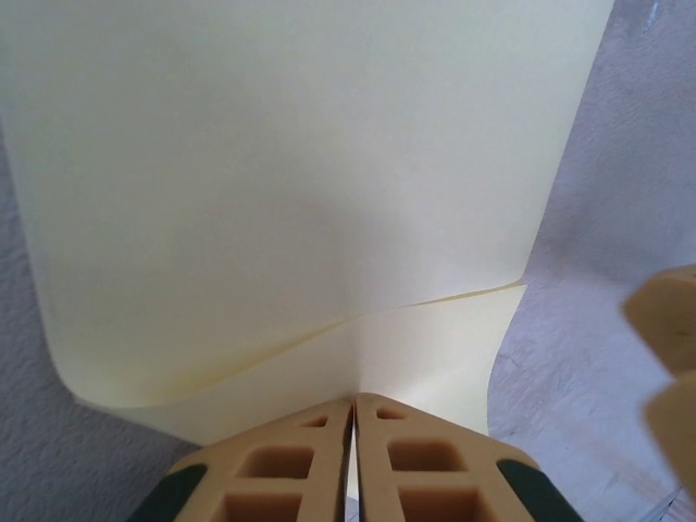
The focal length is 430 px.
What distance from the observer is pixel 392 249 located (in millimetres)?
79

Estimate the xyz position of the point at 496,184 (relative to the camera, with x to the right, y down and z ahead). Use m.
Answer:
(0.032, -0.016, 0.089)

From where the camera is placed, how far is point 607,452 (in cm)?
24.4

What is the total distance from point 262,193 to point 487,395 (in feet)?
0.323

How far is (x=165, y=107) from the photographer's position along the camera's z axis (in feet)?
0.164

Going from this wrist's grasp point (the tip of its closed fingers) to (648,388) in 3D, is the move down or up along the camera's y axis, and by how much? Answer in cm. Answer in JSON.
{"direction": "down", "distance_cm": 3.9}

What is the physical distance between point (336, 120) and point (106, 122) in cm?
3.1

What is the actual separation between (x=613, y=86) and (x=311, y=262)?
0.280 ft

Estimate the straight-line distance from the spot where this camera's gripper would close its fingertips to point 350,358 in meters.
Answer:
0.017

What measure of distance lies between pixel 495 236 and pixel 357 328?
0.040 m

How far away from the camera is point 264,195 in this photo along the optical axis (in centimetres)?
6.1

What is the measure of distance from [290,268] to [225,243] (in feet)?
0.039

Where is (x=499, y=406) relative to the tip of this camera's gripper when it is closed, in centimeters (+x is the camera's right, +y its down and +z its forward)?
(4.9, 1.3, 4.2)

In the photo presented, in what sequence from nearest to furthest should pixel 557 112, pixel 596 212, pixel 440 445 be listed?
pixel 440 445, pixel 557 112, pixel 596 212

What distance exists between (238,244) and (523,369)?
0.360ft

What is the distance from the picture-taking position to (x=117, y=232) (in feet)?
0.172

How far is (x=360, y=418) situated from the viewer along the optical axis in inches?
3.08

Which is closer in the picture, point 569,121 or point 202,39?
point 202,39

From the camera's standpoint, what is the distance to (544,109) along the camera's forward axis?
3.48 inches

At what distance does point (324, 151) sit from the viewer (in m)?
0.064

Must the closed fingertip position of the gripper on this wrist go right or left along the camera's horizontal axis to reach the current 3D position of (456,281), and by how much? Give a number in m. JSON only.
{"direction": "right", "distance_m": 0.024}

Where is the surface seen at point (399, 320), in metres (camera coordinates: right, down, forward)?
(0.012, 0.013, 0.088)

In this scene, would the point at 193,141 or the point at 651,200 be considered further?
the point at 651,200

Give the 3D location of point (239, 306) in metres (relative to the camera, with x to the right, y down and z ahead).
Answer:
(-0.016, 0.007, 0.066)

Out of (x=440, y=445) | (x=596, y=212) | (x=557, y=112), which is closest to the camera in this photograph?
(x=440, y=445)

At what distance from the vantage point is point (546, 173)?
9.8cm

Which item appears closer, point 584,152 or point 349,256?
point 349,256
